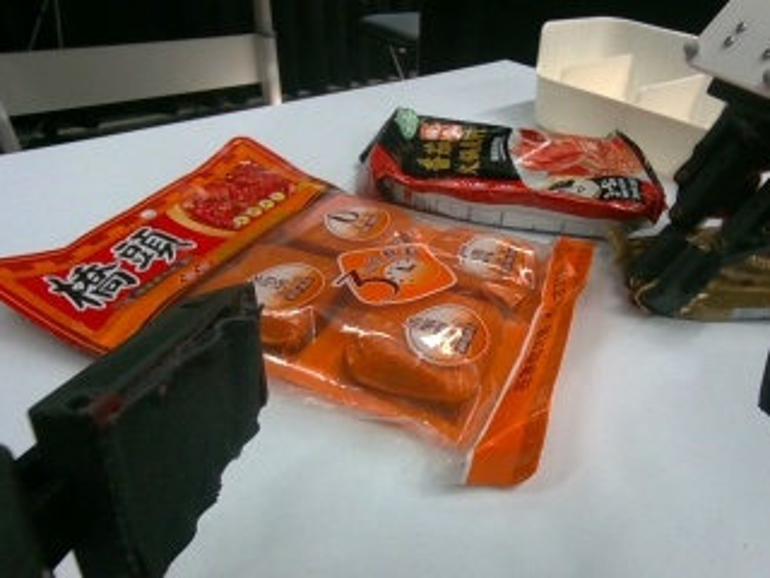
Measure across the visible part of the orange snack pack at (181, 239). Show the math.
Real span ~ 17.7 cm
Endpoints: (23, 313), (314, 178)
Span in pixels = sqrt((314 - 23)**2 + (313 - 178)**2) = 321 px
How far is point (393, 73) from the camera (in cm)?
269.1
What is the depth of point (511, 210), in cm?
33.7
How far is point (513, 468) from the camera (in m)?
0.19
